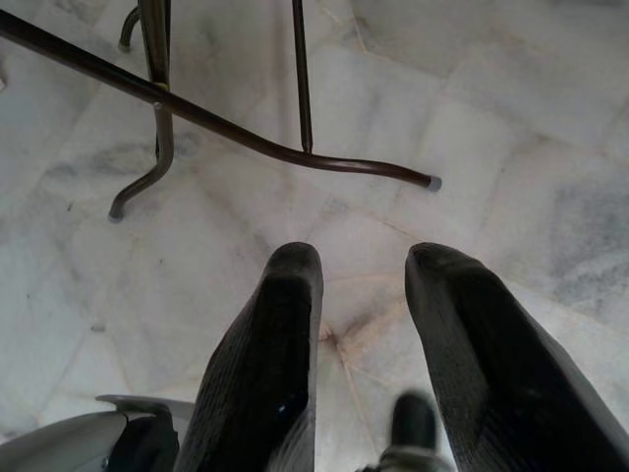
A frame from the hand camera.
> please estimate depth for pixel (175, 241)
Looks like 78.4 centimeters.
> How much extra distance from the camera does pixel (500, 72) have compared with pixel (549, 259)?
10.2 centimeters more distance.
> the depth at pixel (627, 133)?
65.0 centimeters, roughly.
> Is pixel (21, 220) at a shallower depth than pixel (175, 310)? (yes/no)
no
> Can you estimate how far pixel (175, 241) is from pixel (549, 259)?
Around 66.7 centimeters.
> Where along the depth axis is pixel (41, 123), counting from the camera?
About 93.4 centimeters.
